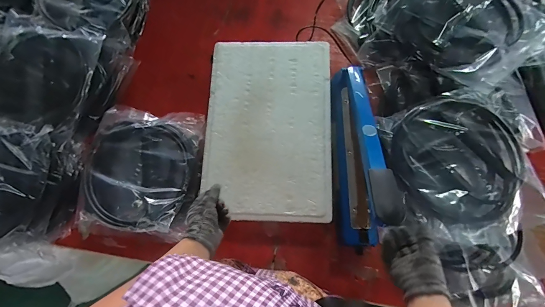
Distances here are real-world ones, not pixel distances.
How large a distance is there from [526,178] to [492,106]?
15.3cm

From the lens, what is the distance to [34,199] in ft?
1.869

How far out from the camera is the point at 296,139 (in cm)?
61.0

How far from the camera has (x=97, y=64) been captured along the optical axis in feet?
2.191

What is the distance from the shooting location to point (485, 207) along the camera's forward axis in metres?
0.532

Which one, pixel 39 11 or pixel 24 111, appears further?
pixel 39 11

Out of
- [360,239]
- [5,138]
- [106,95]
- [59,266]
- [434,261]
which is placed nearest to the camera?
[434,261]

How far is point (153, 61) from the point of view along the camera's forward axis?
759mm

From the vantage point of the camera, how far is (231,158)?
0.606 metres

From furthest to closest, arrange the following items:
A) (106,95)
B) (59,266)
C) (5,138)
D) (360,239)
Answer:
(59,266), (106,95), (5,138), (360,239)

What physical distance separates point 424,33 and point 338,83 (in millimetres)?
210

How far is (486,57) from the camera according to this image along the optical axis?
0.557 meters

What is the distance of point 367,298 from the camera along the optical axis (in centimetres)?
56.9

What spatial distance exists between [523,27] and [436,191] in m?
0.420

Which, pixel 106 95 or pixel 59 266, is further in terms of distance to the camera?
pixel 59 266

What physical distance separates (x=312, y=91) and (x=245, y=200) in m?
0.292

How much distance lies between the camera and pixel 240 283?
25.3 centimetres

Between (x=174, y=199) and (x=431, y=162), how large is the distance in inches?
21.08

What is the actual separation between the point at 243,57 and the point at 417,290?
588 mm

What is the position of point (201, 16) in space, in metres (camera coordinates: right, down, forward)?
(-0.204, -0.396, 0.786)

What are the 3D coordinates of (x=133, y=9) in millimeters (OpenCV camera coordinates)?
(-374, -386, 730)

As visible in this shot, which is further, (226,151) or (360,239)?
(226,151)

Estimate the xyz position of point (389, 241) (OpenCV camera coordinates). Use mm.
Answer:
(207, 157, 483)
